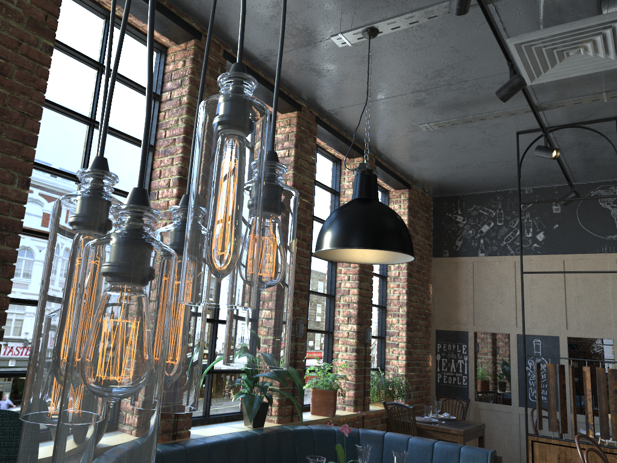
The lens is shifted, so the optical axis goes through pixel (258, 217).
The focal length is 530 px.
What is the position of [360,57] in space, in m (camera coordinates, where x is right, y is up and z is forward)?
(0.69, 1.10, 3.63)

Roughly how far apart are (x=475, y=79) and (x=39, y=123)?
2.96 meters

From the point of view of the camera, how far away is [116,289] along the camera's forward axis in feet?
1.33

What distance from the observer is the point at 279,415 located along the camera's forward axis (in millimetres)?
3784

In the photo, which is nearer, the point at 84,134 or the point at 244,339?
the point at 244,339

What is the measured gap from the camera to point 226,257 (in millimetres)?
509

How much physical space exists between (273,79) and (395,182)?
2519 millimetres

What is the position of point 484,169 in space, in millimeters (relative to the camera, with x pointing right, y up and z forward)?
(2421, 514, 5675)

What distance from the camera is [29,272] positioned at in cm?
264

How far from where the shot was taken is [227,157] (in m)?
0.53

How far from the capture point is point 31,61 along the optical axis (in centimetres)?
242

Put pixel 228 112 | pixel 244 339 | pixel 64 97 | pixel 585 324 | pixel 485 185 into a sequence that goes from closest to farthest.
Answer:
1. pixel 228 112
2. pixel 244 339
3. pixel 64 97
4. pixel 585 324
5. pixel 485 185

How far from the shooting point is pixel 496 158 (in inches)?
209

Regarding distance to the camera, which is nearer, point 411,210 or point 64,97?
point 64,97

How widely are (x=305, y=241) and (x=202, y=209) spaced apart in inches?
147

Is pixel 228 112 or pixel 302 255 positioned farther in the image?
pixel 302 255

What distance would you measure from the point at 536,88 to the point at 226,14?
7.65ft

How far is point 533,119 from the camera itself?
4376 millimetres

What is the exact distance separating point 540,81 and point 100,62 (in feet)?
8.07

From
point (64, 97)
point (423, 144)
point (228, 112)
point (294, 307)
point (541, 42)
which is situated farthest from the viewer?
point (423, 144)

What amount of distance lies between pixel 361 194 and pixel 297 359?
1.72 meters

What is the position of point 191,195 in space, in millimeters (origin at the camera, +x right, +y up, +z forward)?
(-68, 23, 543)

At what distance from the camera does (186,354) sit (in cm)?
63
